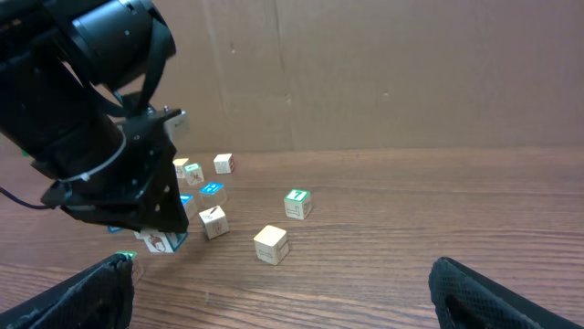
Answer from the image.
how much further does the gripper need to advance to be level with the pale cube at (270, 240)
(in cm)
approximately 20.5 cm
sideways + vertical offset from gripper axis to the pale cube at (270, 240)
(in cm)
2.3 cm left; 15.4 cm down
